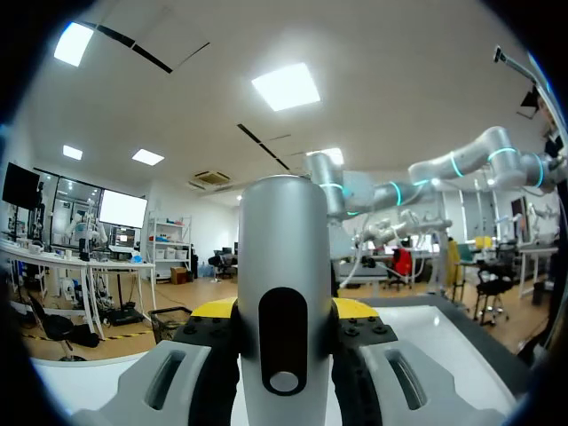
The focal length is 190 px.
Is the surface at (147, 166) in excess of 7 metres from the lens? (Y/N) N
Estimate how far from the lens the surface at (216, 130) is. [meters] Tell me briefly. The surface at (216, 130) appears at a camera distance of 2.44 metres.
How much farther from the viewer is the surface at (246, 182) than the surface at (414, 102), in meters? Tell me briefly. The surface at (246, 182) sits deeper in the scene than the surface at (414, 102), by 2.94 metres.
what depth is the surface at (193, 238) at
[meters] Tell me briefly. In this image, the depth of the surface at (193, 238) is roughly 4.86 metres.
The surface at (187, 112) — depth, in meters? Tell me briefly. The depth of the surface at (187, 112) is 1.92 metres.
Taking depth into account, what's the distance between the surface at (216, 130) and the surface at (147, 166), in meters? Tell me briefly. Measured point to point, the surface at (216, 130) and the surface at (147, 166) are 2.16 metres apart.
